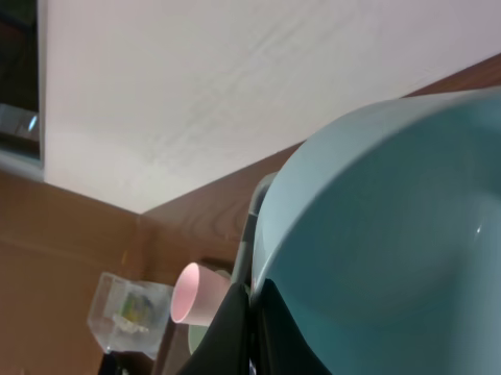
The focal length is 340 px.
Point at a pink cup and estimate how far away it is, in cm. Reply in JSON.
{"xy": [200, 288], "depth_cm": 41.5}
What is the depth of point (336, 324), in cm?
15.0
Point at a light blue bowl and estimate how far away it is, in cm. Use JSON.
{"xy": [419, 251], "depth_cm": 15.2}
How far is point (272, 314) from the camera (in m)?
0.073
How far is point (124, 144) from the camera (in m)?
0.685
